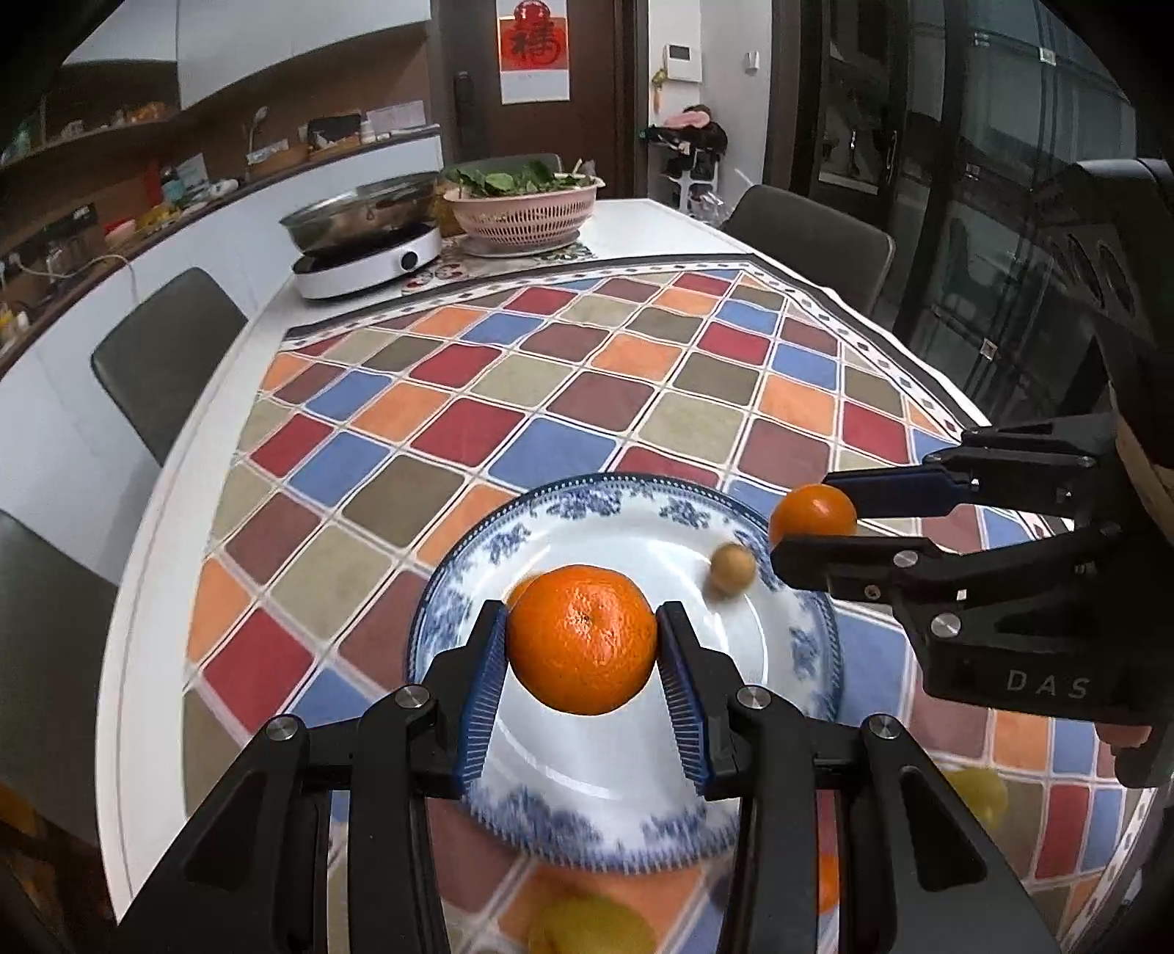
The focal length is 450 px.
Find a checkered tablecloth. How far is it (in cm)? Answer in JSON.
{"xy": [558, 397], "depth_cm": 35.6}
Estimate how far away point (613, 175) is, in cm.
187.4
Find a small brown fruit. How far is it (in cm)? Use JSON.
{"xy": [732, 569], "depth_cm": 22.0}
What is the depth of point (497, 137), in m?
1.588
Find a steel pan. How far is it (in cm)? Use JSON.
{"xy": [363, 218], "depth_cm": 47.1}
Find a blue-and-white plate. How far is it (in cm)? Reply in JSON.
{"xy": [800, 646], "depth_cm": 20.1}
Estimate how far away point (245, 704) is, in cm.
18.6
